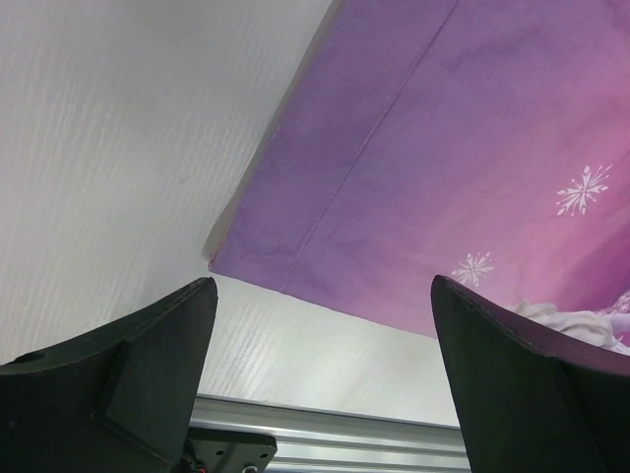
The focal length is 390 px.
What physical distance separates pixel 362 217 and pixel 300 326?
95 mm

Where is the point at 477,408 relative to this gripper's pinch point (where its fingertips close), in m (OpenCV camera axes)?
(0.042, 0.027, -0.046)

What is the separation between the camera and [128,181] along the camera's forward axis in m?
0.196

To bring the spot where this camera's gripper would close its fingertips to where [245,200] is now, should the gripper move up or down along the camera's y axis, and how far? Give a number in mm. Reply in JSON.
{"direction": "up", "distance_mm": 40}

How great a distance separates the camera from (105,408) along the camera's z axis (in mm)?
75

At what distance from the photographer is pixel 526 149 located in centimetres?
24.2

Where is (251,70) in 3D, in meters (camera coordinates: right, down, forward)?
(-0.033, -0.080, 0.183)

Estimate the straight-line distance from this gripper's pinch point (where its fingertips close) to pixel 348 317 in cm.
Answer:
14.3

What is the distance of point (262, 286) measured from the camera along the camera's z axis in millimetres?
247

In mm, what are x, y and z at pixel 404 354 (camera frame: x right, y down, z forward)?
(71, 99, 324)

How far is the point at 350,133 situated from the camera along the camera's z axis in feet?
0.688

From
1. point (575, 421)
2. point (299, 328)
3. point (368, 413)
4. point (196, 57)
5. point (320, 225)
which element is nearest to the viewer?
point (575, 421)

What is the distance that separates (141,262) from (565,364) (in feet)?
0.700

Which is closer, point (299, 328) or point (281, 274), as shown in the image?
point (281, 274)

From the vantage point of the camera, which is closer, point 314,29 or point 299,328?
point 314,29

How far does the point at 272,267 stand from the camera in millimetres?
241

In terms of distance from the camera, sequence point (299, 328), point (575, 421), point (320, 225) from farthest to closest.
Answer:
point (299, 328) > point (320, 225) > point (575, 421)

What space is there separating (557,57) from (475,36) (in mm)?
55

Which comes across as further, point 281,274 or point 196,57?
point 281,274

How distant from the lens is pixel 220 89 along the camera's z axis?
184 mm

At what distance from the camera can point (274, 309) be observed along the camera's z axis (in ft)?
0.865

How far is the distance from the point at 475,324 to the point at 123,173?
0.177 metres

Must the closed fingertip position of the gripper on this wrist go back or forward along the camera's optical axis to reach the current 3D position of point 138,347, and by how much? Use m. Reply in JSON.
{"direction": "back", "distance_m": 0.062}

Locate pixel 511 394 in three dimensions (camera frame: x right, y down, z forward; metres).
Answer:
(0.042, 0.035, 0.084)

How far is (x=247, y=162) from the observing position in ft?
0.677

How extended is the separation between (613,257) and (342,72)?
287mm

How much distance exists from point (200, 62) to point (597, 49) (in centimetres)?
22.0
